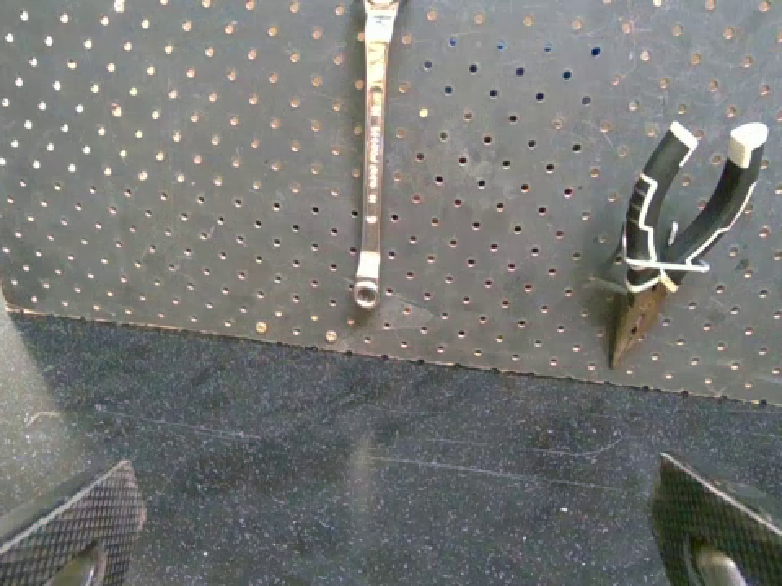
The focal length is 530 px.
forward gap from the fingertips along the gripper's pointing direction to the wrench at 373,147 = 0.248 meters
the pliers at 712,217 distance from viewpoint = 0.273 meters
the pliers at 712,217 side-to-side offset from the jaws = right: 0.159 meters
the wrench at 373,147 offset left or right of the fingertips = left: 0.021 meters
Tool tip up/down in camera frame to the wrench at 373,147 = up
